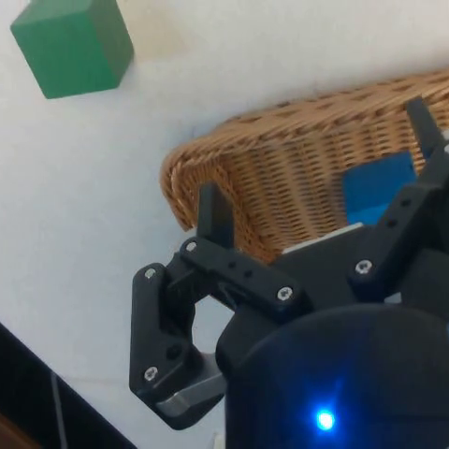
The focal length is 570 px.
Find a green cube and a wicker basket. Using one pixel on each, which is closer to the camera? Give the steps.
Green cube: pixel (75, 42), depth ≈ 33.4 cm
Wicker basket: pixel (278, 159), depth ≈ 42.1 cm
Depths: 33.4 < 42.1
Closer to the camera: green cube
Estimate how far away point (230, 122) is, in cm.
40.0
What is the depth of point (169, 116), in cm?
42.1
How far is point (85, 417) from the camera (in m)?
0.920
